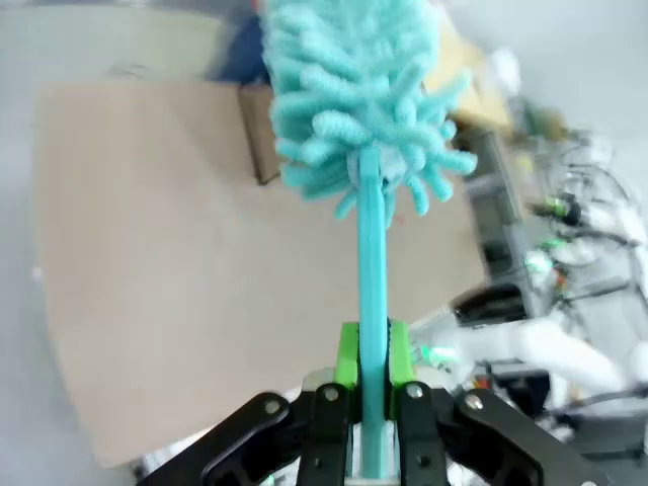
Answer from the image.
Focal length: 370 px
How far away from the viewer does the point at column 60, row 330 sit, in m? about 0.402 m
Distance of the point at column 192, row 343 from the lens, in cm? about 52.8 cm
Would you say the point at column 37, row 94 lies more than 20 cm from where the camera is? yes
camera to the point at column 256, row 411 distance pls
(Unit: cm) about 9.4 cm
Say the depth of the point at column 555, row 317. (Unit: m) about 2.044 m
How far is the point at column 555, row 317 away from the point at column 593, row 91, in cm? about 211.5 cm
